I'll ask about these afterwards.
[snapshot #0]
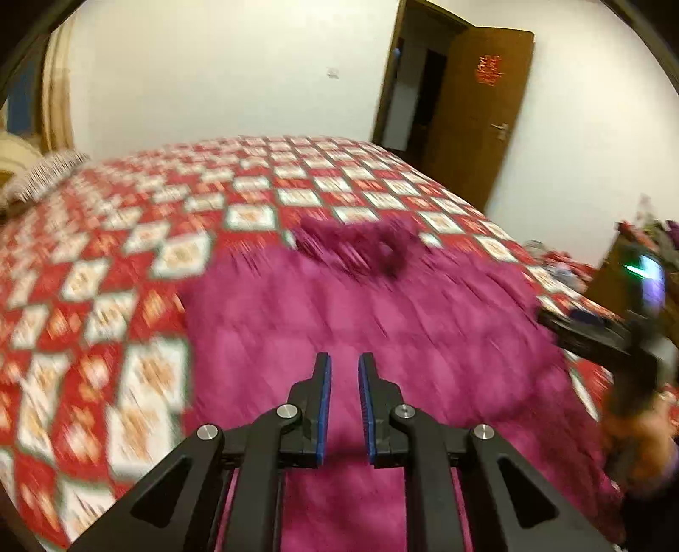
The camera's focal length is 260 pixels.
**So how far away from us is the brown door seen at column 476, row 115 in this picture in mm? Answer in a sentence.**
The scene depth at the brown door seen at column 476, row 115 is 1710 mm.

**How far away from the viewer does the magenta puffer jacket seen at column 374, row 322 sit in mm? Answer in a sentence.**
The scene depth at the magenta puffer jacket seen at column 374, row 322 is 262 mm.

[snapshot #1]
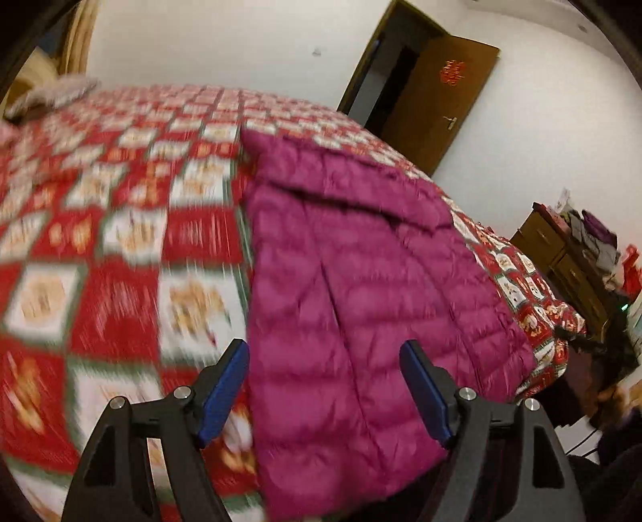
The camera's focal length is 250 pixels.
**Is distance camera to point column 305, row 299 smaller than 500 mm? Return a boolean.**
True

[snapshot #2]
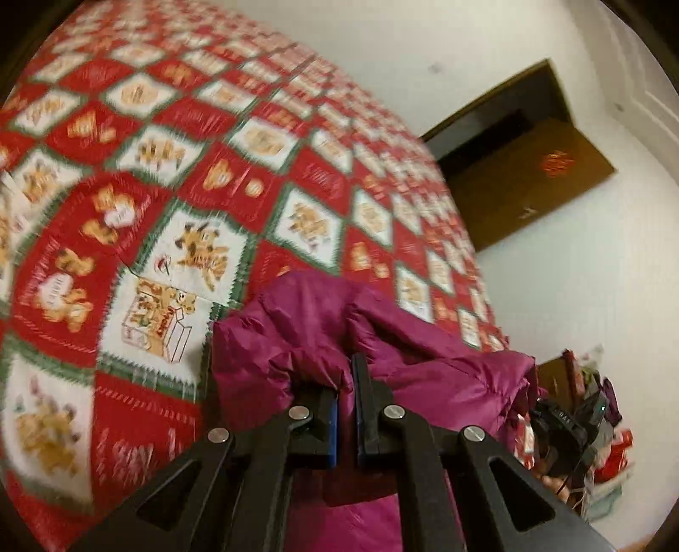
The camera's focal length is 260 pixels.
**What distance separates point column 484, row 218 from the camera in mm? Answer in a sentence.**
From the look of it, point column 484, row 218 is 2129 mm from the camera.

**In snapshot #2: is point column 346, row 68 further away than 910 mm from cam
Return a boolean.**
True

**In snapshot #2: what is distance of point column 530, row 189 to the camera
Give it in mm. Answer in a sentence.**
The scene depth at point column 530, row 189 is 1761 mm.

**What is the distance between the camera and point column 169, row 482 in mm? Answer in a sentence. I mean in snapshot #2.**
The estimated depth of point column 169, row 482 from the camera is 41 mm.

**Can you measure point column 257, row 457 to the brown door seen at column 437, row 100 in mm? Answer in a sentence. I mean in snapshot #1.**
The vector from point column 257, row 457 to the brown door seen at column 437, row 100 has a length of 2871 mm.

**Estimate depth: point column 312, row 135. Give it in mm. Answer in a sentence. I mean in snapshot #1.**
The z-distance from the camera to point column 312, row 135 is 624 mm.

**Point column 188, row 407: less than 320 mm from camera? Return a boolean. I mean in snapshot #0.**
True

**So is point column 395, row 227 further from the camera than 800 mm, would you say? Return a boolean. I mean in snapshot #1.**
False

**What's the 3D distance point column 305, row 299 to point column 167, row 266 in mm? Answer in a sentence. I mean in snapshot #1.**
Taking depth into account, point column 305, row 299 and point column 167, row 266 are 129 mm apart.

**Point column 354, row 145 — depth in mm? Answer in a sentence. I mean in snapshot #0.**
Point column 354, row 145 lies at roughly 992 mm from the camera.

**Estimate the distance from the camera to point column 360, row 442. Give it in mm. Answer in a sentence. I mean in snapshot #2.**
Point column 360, row 442 is at a depth of 67 mm.

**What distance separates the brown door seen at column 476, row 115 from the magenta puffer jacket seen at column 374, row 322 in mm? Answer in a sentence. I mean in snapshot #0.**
The straight-line distance between the brown door seen at column 476, row 115 and the magenta puffer jacket seen at column 374, row 322 is 2459 mm.

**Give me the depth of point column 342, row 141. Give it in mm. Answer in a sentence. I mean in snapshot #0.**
The camera is separated from point column 342, row 141 by 1022 mm.

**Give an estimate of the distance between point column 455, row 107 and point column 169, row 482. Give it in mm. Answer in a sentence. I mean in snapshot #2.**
Taking depth into account, point column 455, row 107 and point column 169, row 482 are 2453 mm apart.

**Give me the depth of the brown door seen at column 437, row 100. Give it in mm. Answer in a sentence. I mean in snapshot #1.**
Along the camera's viewing axis, the brown door seen at column 437, row 100 is 1869 mm out.

